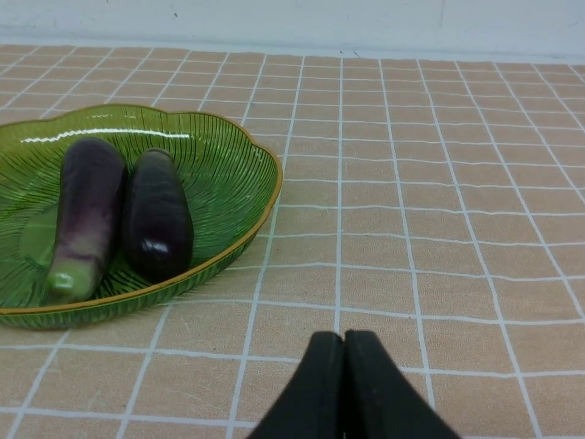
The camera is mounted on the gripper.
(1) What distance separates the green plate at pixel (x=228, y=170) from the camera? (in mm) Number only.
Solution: 442
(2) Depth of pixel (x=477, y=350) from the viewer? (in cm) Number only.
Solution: 30.6
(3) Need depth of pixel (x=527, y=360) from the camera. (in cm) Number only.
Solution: 30.1
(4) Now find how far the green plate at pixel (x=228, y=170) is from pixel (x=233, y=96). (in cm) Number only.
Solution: 21.4
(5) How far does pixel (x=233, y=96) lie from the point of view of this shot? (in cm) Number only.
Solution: 63.0
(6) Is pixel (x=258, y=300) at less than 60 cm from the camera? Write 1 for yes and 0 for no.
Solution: 1
